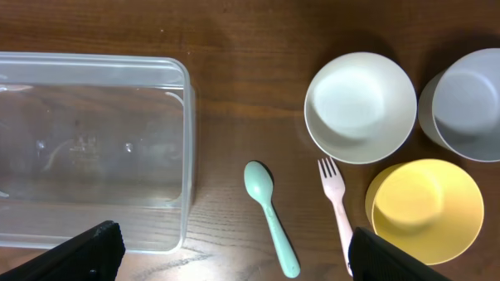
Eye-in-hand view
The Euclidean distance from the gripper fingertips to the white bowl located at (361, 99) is 30 cm.
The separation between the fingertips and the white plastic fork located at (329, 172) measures 27 cm.
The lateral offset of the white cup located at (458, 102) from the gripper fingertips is 27 cm to the right.
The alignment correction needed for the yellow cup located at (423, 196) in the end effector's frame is 24 cm to the right and 12 cm down.
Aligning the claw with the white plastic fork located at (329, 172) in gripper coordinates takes 12 cm to the right and 10 cm down.
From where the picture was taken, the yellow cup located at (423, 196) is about 33 cm away.
